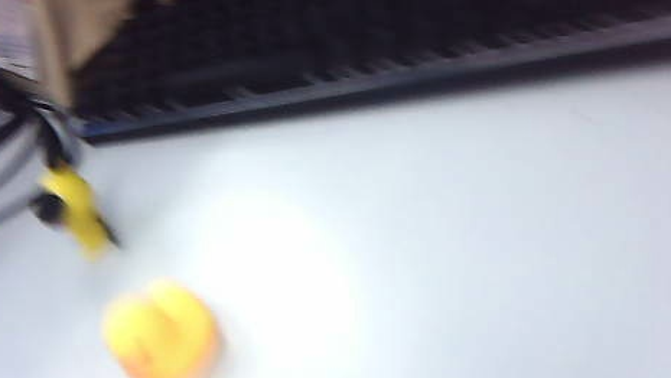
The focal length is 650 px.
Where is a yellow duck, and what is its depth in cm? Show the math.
Position in the image: (160, 335)
Edges: (122, 367), (205, 305)
Size in pixels = √((205 - 122)² + (367 - 305)²) = 104 px
Actual size ≈ 4.4 cm
Depth = focal length · actual size / size in pixels = 650 · 4.4 / 104 = 27.5 cm
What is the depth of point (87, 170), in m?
0.450
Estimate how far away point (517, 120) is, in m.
0.340
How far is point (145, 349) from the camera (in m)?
0.274
